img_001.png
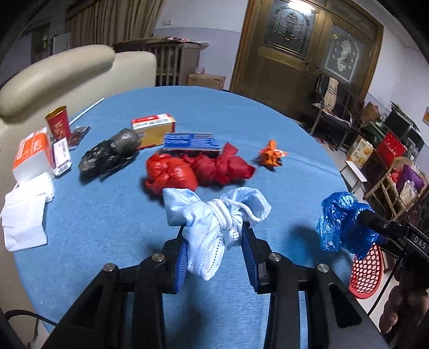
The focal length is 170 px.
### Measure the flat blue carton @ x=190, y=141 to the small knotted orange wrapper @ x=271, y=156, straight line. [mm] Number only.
153

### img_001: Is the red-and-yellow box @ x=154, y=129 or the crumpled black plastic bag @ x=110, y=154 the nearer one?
crumpled black plastic bag

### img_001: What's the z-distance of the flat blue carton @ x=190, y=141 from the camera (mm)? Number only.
264

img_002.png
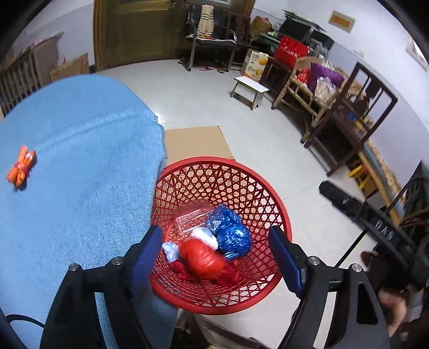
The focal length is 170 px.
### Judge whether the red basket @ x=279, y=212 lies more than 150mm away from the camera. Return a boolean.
True

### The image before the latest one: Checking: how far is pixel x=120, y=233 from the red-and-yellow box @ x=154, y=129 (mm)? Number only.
192

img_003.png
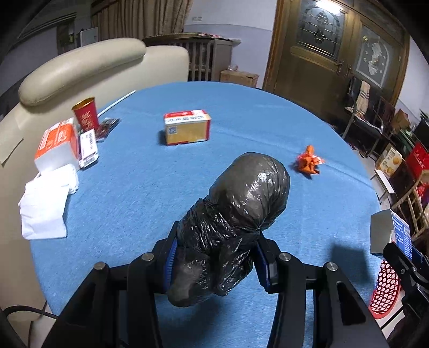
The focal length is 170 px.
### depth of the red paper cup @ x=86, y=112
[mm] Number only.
277

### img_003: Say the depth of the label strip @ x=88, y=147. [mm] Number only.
257

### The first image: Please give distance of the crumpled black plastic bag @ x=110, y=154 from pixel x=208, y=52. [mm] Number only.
2555

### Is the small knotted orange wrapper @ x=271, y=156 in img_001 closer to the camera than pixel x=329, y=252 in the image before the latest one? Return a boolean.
True

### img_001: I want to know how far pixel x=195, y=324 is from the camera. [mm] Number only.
123

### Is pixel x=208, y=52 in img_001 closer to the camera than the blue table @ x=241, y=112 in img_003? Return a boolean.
False

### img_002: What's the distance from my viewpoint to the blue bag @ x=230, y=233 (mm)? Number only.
293

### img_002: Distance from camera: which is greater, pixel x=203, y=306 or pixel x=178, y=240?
pixel x=178, y=240

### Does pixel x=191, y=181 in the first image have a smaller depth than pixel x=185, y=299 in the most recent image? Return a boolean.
False

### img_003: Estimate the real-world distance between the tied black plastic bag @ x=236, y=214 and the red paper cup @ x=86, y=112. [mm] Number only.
414

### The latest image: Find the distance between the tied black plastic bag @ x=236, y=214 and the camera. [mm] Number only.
86

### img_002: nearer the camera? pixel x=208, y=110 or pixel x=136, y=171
pixel x=136, y=171

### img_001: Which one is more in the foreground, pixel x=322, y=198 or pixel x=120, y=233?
pixel x=120, y=233

